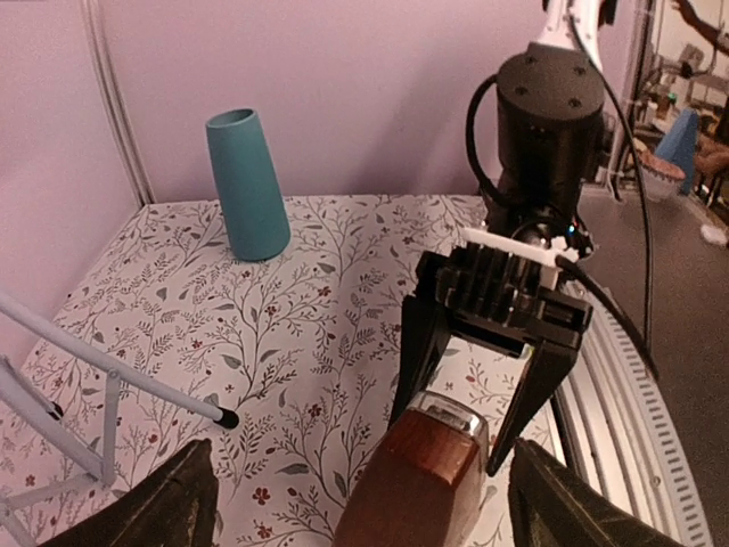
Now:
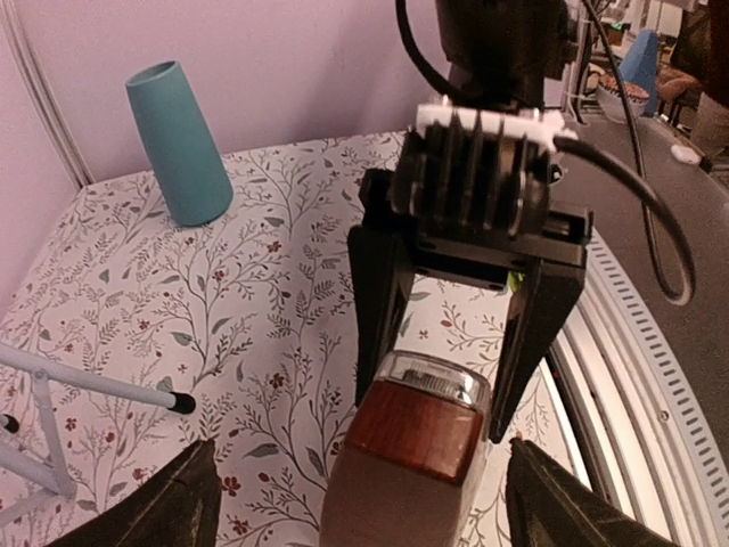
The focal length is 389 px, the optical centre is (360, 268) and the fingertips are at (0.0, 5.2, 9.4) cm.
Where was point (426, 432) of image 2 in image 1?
[436, 449]
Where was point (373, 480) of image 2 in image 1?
[390, 479]
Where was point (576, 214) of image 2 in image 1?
[579, 308]
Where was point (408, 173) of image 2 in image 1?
[447, 280]
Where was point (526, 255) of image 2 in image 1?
[534, 335]
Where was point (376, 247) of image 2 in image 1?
[422, 312]
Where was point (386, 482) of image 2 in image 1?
[400, 481]
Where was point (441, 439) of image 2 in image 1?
[446, 456]
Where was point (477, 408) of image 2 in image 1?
[476, 439]
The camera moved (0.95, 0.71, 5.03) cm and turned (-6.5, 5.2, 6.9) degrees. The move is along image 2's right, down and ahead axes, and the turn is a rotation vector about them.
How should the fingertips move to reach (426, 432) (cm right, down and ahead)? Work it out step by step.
Same point in image 1: (436, 449)
Lens distortion: too large to triangulate
Depth ≈ 10.4 cm
Right of the camera ≈ 1.9 cm
Down from the camera ≈ 4.7 cm
From the fingertips = (right, down, depth) − fingertips = (1.9, 4.7, 10.4) − (0.0, 5.2, 9.4) = (1.9, -0.5, 1.0) cm
Is that point where the fingertips would close? maybe
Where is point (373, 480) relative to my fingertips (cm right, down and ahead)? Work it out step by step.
Same point in image 1: (390, 479)
Lens distortion: too large to triangulate
Depth ≈ 10.8 cm
Right of the camera ≈ 0.4 cm
Down from the camera ≈ 6.5 cm
From the fingertips = (right, down, depth) − fingertips = (0.4, 6.5, 10.8) − (0.0, 5.2, 9.4) = (0.4, 1.3, 1.4) cm
Is that point where the fingertips would close? no
